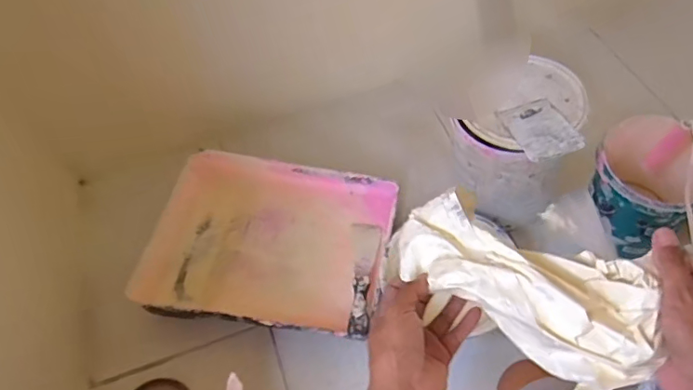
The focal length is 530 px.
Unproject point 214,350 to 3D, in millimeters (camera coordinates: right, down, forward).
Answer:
(-192, 230, 790)

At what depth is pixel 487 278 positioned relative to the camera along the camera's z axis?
395 millimetres

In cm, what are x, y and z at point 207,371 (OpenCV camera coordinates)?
(-19.8, 25.6, 77.5)

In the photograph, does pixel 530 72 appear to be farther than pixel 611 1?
No

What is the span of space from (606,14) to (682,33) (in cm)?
22.3

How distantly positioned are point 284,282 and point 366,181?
0.713ft

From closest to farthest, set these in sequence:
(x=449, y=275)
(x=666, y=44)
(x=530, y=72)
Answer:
(x=449, y=275), (x=530, y=72), (x=666, y=44)

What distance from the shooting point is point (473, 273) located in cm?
40.2

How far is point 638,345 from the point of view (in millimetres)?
339

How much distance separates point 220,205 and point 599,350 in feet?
2.338

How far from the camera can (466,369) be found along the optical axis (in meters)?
0.698

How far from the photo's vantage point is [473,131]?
71.2 centimetres

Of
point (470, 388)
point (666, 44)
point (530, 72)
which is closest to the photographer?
point (470, 388)

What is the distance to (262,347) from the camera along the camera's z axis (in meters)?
0.787

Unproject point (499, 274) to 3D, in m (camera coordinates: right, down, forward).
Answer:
(0.119, 0.061, 0.393)

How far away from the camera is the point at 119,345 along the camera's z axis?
0.869m

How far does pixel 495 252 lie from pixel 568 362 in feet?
0.333

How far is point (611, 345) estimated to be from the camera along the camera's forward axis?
354 millimetres

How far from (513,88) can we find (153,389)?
26.36 inches

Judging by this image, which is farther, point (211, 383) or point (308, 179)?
point (308, 179)

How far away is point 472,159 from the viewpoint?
2.455ft

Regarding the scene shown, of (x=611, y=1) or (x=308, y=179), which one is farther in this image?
(x=611, y=1)

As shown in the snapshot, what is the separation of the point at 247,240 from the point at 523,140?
0.472 m
